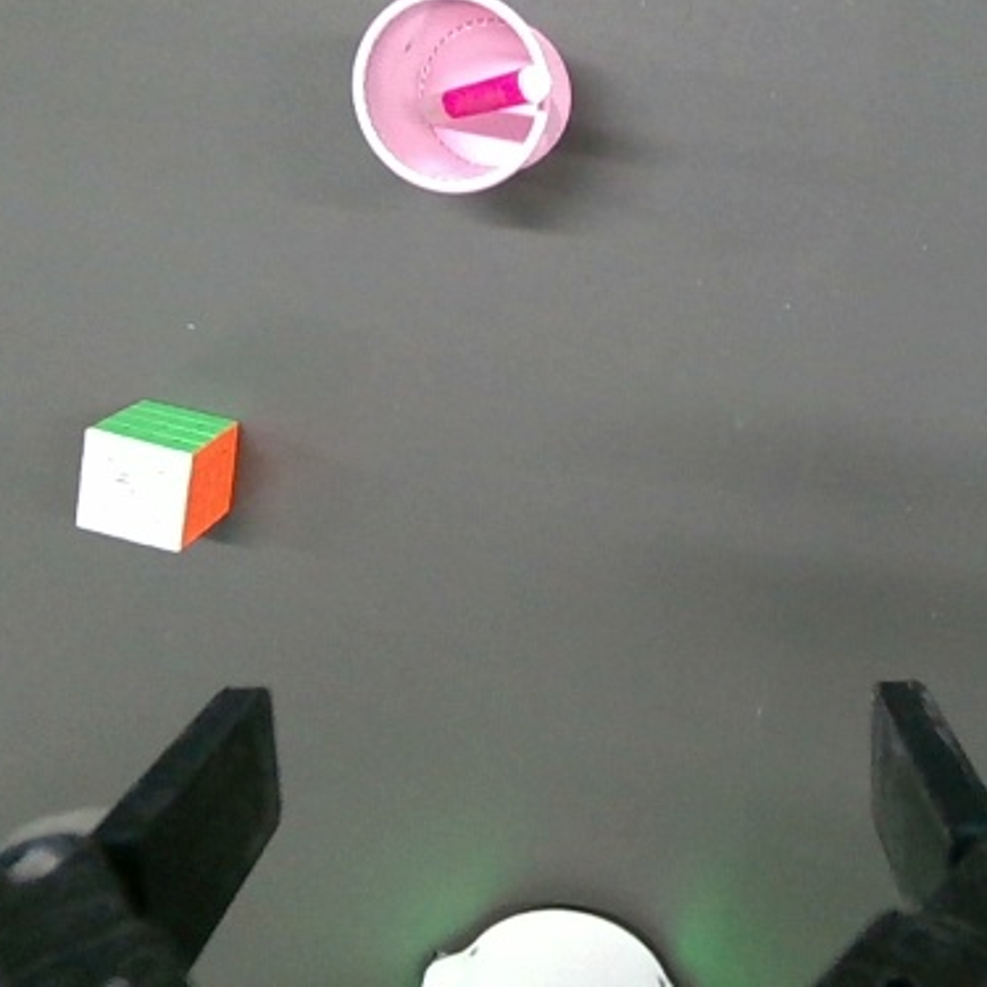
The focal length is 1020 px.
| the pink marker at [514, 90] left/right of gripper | left |
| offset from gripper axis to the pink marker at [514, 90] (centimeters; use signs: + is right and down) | -4.7, -15.9 |
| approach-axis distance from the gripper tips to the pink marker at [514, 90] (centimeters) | 30.7 |
